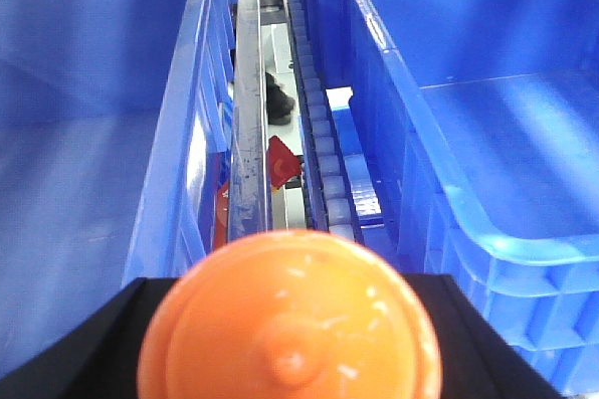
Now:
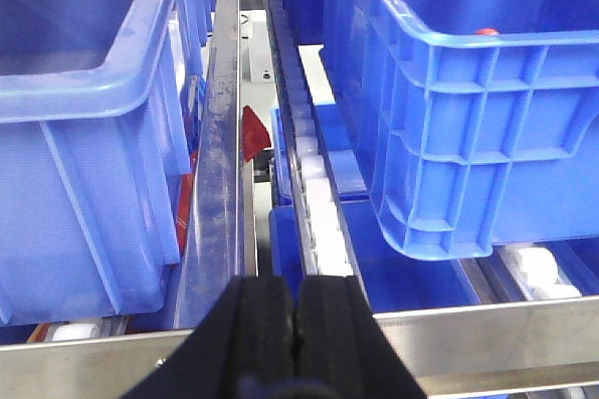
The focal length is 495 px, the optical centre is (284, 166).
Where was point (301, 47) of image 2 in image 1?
[328, 91]
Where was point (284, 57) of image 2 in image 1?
[312, 108]
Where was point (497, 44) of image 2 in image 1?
[575, 261]
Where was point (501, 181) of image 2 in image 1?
[574, 358]
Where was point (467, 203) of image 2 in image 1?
hidden
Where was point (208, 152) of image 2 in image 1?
hidden
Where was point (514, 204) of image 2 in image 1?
[585, 371]
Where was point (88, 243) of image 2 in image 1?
out of view
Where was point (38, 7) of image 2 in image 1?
[51, 78]
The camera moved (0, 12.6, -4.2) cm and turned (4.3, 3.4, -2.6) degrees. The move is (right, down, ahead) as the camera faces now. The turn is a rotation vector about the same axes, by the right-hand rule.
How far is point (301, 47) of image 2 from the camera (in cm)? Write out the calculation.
Same point in image 1: (328, 91)
Lens distortion: small
Without the rotation = (328, 91) rotated by (-4.3, -3.4, 2.6) degrees = (301, 130)
Shift in y = 130 - 47 = 83 px
Pixels from centre = 130 - 166 = -36 px
Depth = (focal length * move down - pixels from centre * move ahead) / shift = (495 * 12.6 - (-36) * (-4.2)) / 83 = (6237 - 151.2) / 83 = 6085.8 / 83 = 73.3 cm
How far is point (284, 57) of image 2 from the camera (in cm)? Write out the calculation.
Same point in image 1: (312, 108)
Lens distortion: small
Without the rotation = (312, 108) rotated by (-4.3, -3.4, 2.6) degrees = (284, 146)
Shift in y = 146 - 57 = 89 px
Pixels from centre = 146 - 166 = -20 px
Depth = (focal length * move down - pixels from centre * move ahead) / shift = (495 * 12.6 - (-20) * (-4.2)) / 89 = (6237 - 84) / 89 = 6153 / 89 = 69.1 cm
